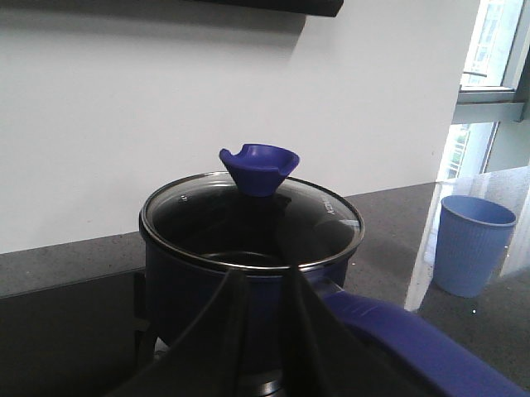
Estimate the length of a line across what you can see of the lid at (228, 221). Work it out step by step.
Physical span ≈ 16.1 cm
Endpoints: (141, 214), (362, 233)
Apparent span = √((362 - 141)² + (233 - 214)²) = 222 px
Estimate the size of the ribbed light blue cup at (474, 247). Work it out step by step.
Physical span ≈ 11.8 cm
Endpoints: (468, 297), (480, 198)
Apparent span = √((480 - 468)² + (297 - 198)²) = 100 px
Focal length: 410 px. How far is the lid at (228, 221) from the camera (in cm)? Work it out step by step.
Depth = focal length × physical span / apparent span = 410 × 16.1 / 222 = 29.7 cm
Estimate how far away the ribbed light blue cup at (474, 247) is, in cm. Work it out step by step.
Depth = focal length × physical span / apparent span = 410 × 11.8 / 100 = 48.4 cm
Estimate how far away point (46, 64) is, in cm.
44.1
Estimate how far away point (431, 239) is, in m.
0.63
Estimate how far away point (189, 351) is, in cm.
6.3
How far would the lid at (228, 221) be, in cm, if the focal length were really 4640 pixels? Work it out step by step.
Depth = focal length × physical span / apparent span = 4640 × 16.1 / 222 = 336.5 cm
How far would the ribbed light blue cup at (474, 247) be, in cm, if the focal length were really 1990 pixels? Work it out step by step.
Depth = focal length × physical span / apparent span = 1990 × 11.8 / 100 = 234.8 cm
